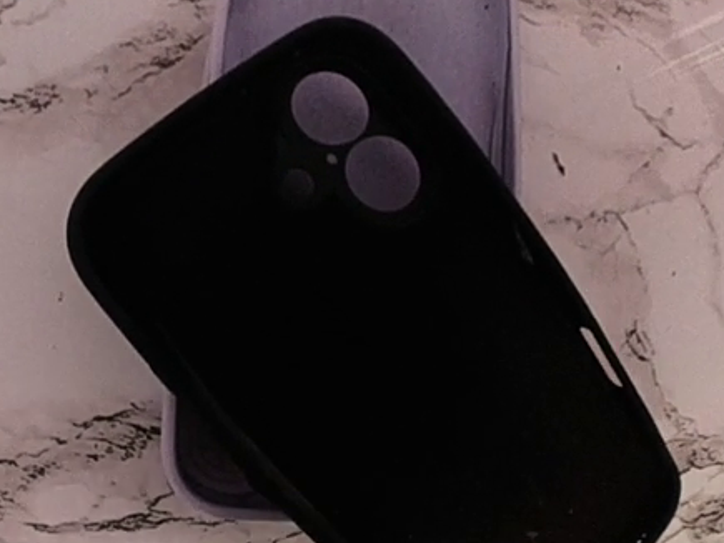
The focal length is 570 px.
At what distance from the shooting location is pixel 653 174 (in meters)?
0.163

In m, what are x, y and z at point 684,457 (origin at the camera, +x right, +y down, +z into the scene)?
(0.107, 0.060, 0.162)

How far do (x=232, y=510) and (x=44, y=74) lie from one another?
0.104 m

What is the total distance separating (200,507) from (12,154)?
0.282 ft

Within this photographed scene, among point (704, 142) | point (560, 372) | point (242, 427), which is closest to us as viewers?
point (242, 427)

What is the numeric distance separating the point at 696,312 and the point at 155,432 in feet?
0.536

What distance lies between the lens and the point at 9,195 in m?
0.108

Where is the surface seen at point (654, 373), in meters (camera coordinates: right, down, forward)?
(0.090, 0.031, 0.158)

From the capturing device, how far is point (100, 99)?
116mm

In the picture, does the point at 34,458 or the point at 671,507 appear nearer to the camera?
the point at 34,458

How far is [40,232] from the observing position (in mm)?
110

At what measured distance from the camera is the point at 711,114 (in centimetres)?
17.7

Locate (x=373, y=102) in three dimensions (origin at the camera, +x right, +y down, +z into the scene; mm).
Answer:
(3, -35, 116)

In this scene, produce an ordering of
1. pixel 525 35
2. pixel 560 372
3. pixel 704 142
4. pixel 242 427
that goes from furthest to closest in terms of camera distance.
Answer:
pixel 704 142 → pixel 525 35 → pixel 560 372 → pixel 242 427

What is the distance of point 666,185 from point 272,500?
0.148 metres

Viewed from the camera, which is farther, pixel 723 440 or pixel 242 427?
pixel 723 440

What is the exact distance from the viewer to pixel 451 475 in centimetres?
11.5

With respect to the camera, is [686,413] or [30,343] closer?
[30,343]

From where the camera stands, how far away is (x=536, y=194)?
0.147 meters

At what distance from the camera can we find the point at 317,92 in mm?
111

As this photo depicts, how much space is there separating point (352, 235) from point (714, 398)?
0.143m

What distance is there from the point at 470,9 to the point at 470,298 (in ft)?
0.269

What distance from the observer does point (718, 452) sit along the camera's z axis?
16.7 cm
